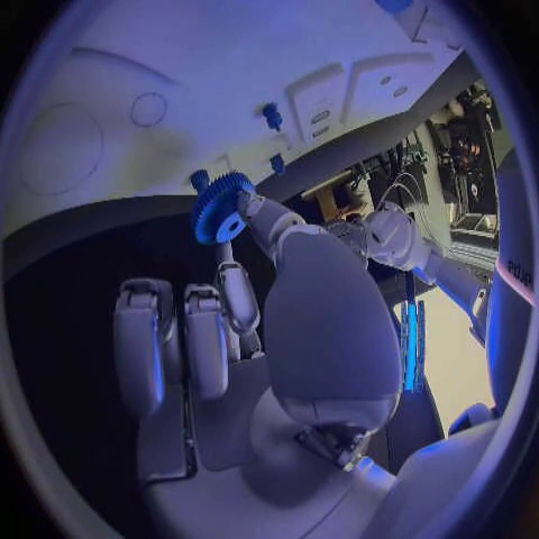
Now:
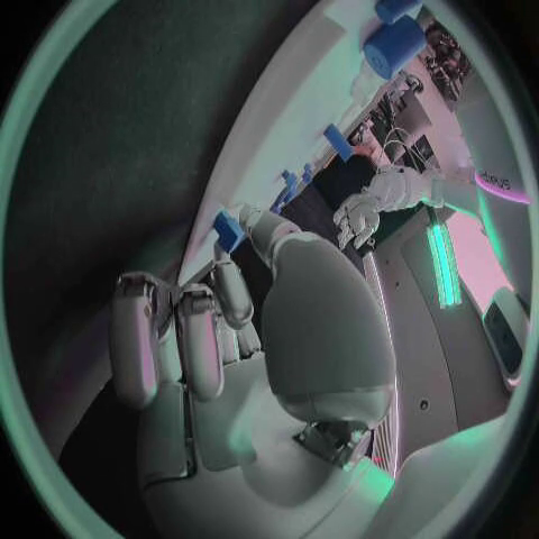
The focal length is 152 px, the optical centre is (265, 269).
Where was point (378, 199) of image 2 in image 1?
[375, 239]
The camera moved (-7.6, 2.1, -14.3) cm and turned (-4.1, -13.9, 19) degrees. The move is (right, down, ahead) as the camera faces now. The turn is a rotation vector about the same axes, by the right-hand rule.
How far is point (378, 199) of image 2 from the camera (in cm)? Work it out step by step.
Match in image 1: (375, 239)
Lens distortion: too large to triangulate
Estimated depth ≈ 33.0 cm
